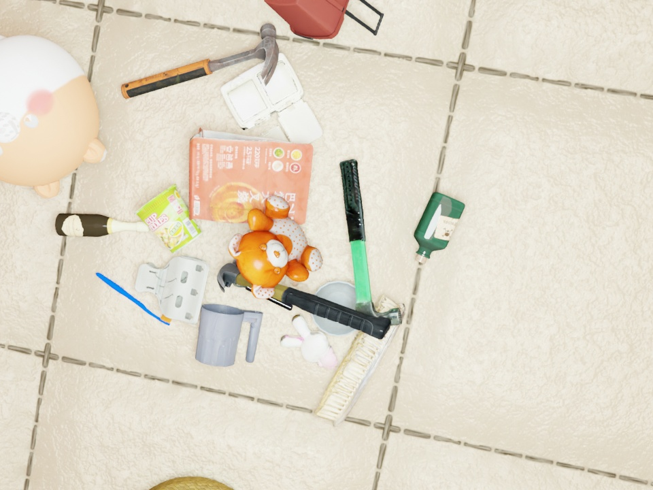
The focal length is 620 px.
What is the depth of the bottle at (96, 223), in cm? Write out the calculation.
Edge pixels: (54, 224), (148, 226)
Physical span ~ 18.5 cm
Apparent span = sqrt((148 - 54)**2 + (226 - 224)**2) = 94 px
Depth = focal length * physical span / apparent span = 620 * 18.5 / 94 = 122.0 cm
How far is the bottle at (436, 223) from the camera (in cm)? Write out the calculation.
Edge pixels: (450, 197), (419, 261)
Physical span ~ 13.3 cm
Apparent span = sqrt((450 - 419)**2 + (261 - 197)**2) = 71 px
Depth = focal length * physical span / apparent span = 620 * 13.3 / 71 = 116.1 cm
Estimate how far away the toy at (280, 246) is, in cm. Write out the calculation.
Edge pixels: (253, 208), (302, 281)
Physical span ~ 15.7 cm
Apparent span = sqrt((302 - 253)**2 + (281 - 208)**2) = 88 px
Depth = focal length * physical span / apparent span = 620 * 15.7 / 88 = 110.6 cm
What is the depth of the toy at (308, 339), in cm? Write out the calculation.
Edge pixels: (283, 335), (336, 366)
Physical span ~ 11.8 cm
Apparent span = sqrt((336 - 283)**2 + (366 - 335)**2) = 61 px
Depth = focal length * physical span / apparent span = 620 * 11.8 / 61 = 119.9 cm
